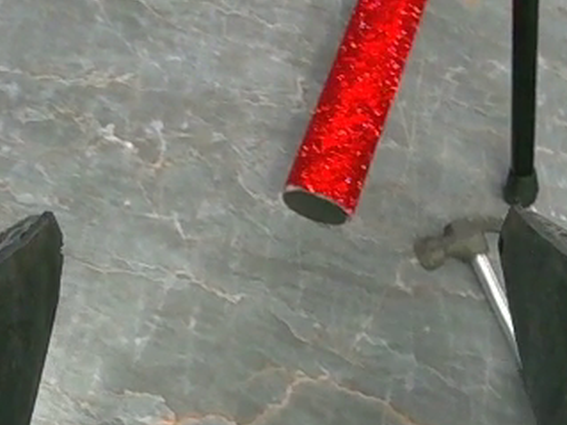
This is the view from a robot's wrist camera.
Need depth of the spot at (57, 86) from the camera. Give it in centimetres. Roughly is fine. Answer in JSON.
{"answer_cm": 40}

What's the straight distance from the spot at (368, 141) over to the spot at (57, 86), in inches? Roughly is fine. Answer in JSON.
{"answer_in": 7}

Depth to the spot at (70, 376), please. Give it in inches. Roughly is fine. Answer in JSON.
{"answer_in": 14}

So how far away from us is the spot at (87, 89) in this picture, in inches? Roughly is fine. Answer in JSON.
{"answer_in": 16}

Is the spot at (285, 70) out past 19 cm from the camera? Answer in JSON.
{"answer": true}

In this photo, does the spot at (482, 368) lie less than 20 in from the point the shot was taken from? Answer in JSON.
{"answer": true}

